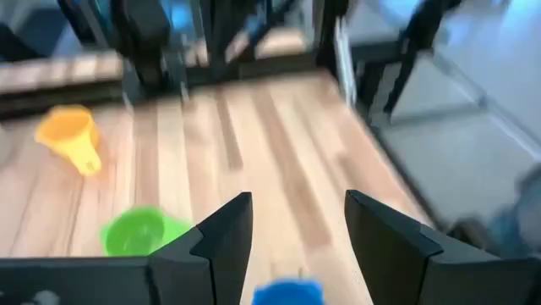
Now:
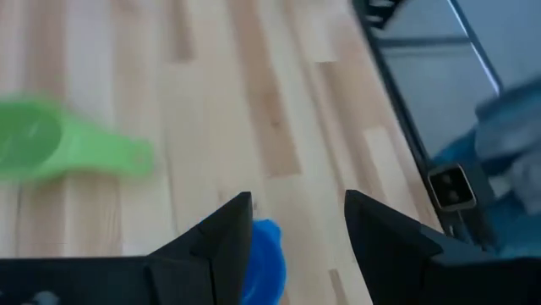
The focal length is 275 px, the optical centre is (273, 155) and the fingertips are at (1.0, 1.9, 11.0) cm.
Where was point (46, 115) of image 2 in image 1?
[152, 217]
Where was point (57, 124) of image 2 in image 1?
[160, 222]
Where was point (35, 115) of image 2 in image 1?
[144, 218]
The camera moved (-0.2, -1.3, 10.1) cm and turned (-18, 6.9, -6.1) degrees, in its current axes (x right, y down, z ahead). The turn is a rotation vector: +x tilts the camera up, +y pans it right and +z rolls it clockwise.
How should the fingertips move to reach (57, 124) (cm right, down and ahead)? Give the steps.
In image 1: (160, 222)
Lens distortion: small
With the camera's turn undone = (160, 222) rotated by (18, -6.9, 6.1) degrees = (120, 121)
Shift in x = 120 - 57 = 63 px
Pixels from centre = 120 - 273 = -153 px
Depth = (focal length · move right - pixels from centre · move ahead) / shift = (275 · (-0.2) - (-153) · 10.1) / 63 = (-55 - (-1545.3)) / 63 = 1490.3 / 63 = 23.7 cm
Right of the camera ≈ -18.8 cm
Down from the camera ≈ -2.7 cm
From the fingertips = (right, down, depth) - fingertips = (-18.8, -2.7, 23.7) - (1.0, 1.9, 11.0) = (-19.8, -4.6, 12.7) cm
Is that point where the fingertips would close? no
